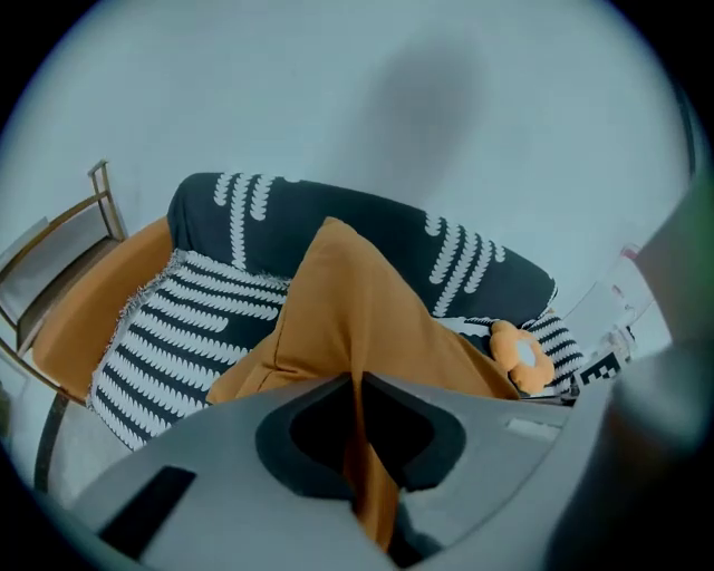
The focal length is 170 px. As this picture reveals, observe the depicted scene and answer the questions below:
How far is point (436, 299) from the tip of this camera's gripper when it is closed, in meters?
0.487

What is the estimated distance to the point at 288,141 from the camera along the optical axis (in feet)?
1.111

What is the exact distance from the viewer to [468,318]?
0.564 meters

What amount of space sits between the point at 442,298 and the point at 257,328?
552 millimetres

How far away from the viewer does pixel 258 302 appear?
0.425 metres

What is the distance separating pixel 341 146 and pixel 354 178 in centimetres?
9.0

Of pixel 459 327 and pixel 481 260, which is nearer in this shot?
pixel 481 260

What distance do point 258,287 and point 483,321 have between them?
0.818 m

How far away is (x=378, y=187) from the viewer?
0.417 metres

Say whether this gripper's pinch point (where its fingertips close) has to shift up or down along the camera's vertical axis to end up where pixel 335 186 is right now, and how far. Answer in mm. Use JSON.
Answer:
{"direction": "up", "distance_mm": 322}

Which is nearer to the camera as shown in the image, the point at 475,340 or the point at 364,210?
the point at 364,210

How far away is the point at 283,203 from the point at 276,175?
0.097 metres

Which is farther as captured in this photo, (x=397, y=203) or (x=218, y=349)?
(x=397, y=203)

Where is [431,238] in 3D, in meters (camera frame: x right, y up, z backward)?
(0.208, 0.136, -0.440)

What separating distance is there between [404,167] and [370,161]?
0.089 metres

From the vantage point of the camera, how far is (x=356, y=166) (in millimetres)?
385

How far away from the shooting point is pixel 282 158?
1.201 feet

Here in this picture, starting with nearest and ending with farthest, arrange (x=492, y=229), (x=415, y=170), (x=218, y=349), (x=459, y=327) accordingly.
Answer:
(x=218, y=349) < (x=415, y=170) < (x=492, y=229) < (x=459, y=327)

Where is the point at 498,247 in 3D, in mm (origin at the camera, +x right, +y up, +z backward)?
(487, 136, -474)

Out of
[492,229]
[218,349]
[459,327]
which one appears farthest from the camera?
[459,327]

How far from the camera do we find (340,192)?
0.410 m

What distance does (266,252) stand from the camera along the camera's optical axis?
0.449 metres

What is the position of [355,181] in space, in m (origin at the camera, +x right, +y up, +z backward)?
(-0.004, 0.283, -0.409)

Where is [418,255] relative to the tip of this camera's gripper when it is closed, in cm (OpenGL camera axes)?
(16.9, 14.0, -34.9)

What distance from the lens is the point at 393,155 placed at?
1.190ft

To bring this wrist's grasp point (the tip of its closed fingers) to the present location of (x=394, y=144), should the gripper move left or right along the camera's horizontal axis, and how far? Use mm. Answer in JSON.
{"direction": "right", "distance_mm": 86}

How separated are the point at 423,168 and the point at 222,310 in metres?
0.650
